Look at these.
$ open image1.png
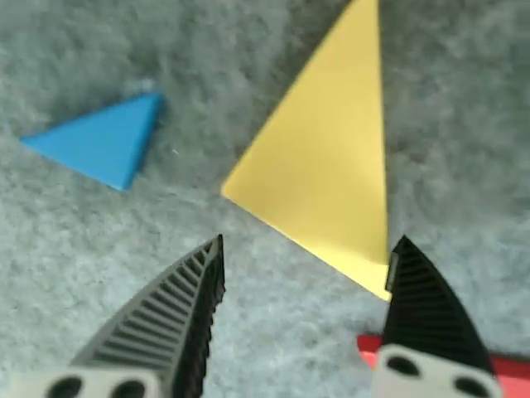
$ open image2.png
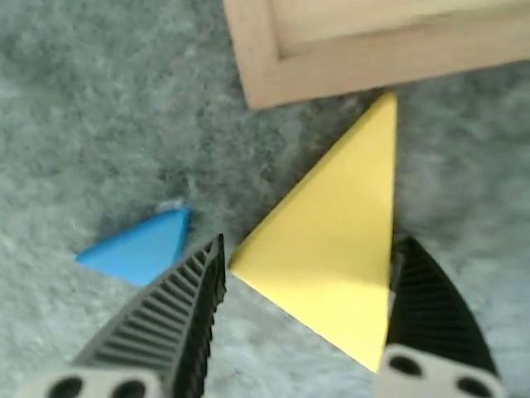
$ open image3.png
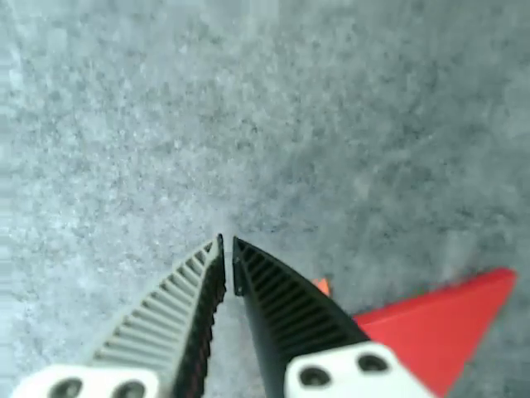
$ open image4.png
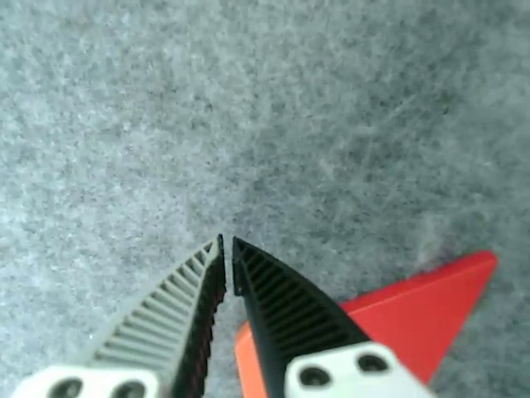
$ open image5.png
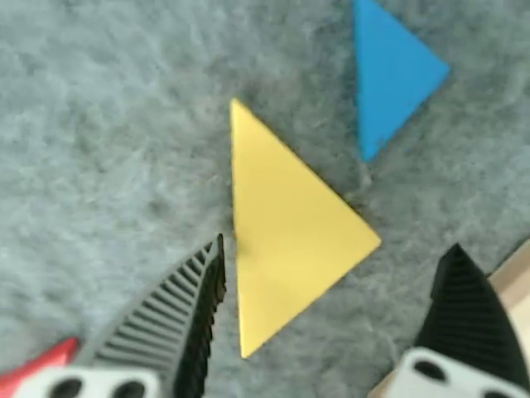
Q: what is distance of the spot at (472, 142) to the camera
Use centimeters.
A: 12.6 cm
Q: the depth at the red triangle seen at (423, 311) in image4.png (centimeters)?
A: 13.1 cm
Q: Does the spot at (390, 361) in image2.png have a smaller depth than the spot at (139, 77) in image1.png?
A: Yes
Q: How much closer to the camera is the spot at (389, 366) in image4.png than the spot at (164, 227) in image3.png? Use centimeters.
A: 7.2 cm
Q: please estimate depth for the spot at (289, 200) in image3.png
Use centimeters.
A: 14.1 cm
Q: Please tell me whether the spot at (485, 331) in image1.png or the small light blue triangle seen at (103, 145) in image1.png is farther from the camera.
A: The spot at (485, 331) in image1.png
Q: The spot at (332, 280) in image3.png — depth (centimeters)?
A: 14.7 cm
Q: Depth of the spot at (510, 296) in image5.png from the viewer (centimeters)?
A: 14.0 cm
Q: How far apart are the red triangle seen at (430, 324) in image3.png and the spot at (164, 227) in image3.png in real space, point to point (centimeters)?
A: 10.8 cm
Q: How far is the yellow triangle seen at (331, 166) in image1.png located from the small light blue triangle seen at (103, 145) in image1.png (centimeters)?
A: 7.3 cm
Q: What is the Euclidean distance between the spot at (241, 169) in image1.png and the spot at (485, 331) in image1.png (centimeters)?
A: 11.6 cm
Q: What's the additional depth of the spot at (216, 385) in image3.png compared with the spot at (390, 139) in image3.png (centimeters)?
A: 2.4 cm
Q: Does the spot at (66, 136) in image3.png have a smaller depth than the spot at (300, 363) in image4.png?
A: No
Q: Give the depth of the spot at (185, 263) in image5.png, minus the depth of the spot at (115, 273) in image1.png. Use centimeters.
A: -4.3 cm
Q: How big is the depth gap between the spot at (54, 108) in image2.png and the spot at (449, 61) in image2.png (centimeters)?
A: 2.6 cm
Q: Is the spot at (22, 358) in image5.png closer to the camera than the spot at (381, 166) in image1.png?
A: No
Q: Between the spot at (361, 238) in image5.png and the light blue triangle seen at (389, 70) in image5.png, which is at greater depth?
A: The spot at (361, 238) in image5.png
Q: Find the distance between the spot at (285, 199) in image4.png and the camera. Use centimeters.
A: 13.1 cm
